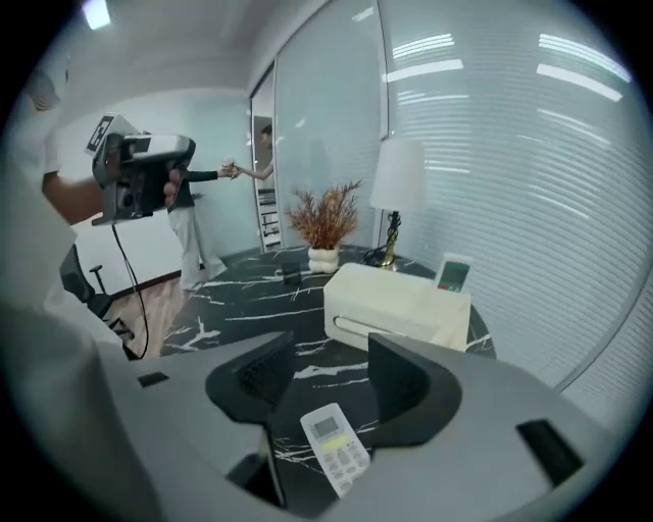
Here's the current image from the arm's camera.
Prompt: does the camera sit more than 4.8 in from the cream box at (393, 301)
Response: Yep

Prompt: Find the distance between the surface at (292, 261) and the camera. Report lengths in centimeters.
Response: 56.8 cm

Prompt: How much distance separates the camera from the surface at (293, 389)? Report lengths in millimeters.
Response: 185 mm

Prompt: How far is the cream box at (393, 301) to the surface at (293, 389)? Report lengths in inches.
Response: 8.0 in

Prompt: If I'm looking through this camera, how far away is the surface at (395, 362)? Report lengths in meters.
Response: 0.065 m

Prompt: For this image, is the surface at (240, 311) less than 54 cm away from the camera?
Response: Yep

